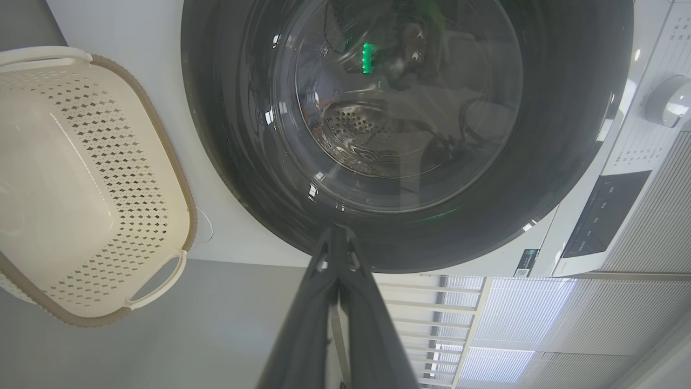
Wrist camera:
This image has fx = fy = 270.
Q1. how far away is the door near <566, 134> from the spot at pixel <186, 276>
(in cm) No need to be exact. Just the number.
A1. 70

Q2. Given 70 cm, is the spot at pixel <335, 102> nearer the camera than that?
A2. yes

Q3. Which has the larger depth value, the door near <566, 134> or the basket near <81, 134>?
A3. basket

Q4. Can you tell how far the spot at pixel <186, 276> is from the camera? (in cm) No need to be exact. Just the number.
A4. 57

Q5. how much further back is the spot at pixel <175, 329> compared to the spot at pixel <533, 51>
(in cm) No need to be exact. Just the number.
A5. 29

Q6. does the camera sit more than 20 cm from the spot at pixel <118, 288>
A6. yes

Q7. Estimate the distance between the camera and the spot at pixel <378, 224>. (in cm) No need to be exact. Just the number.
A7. 37

